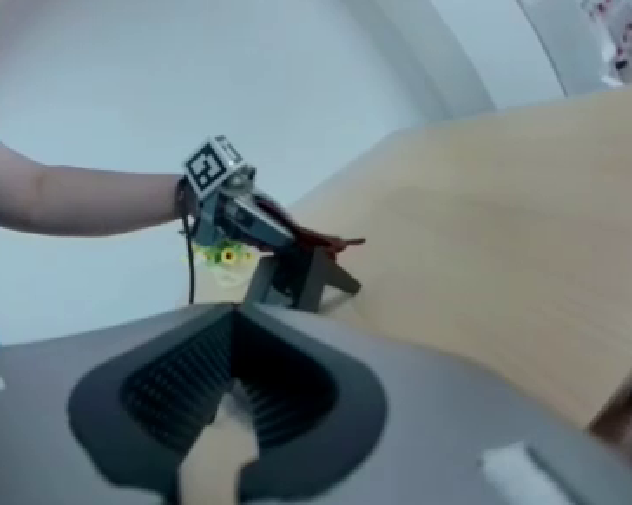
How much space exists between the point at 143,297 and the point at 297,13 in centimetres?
136.8

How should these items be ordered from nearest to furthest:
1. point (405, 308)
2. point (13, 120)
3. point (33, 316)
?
point (405, 308) < point (13, 120) < point (33, 316)

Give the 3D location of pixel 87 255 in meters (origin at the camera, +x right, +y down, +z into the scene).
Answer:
(-0.953, 0.072, 0.863)

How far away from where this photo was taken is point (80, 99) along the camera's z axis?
64.2 cm

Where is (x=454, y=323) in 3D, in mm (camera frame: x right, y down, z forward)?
(131, 70, 258)

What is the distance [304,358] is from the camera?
0.081 metres

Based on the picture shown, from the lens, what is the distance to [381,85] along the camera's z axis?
0.947 m

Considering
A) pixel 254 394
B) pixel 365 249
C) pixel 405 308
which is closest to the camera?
pixel 254 394

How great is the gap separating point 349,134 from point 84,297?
1.372 m

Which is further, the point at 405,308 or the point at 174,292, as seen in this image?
the point at 174,292

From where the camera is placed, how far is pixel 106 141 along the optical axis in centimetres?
73.6

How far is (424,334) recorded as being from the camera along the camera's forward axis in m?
0.269

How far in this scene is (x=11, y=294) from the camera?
2.646ft

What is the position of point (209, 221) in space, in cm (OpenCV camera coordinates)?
(-14.9, -4.0, 34.9)

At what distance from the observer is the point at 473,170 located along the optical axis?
44.1 cm

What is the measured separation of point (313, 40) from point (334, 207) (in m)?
0.694

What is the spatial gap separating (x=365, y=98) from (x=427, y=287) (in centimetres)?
89.8

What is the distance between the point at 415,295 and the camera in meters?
0.316

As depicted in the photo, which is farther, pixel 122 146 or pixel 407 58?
pixel 407 58

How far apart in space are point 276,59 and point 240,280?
0.816 meters

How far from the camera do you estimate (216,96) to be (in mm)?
800

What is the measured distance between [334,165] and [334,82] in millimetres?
329

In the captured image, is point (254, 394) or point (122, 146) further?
point (122, 146)
